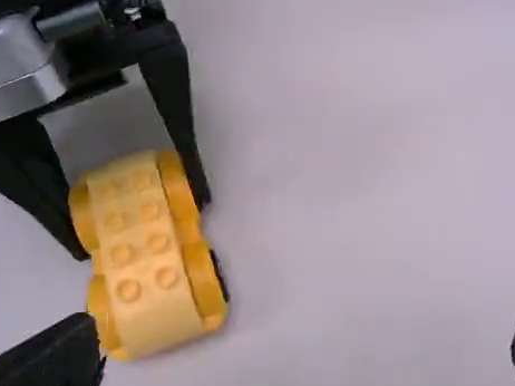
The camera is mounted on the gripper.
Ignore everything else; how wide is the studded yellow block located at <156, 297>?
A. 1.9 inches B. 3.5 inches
A. 1.9 inches
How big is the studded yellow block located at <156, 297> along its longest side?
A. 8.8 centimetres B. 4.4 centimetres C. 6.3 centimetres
A. 8.8 centimetres
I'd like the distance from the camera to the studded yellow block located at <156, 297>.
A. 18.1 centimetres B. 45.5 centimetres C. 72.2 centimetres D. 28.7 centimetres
A. 18.1 centimetres
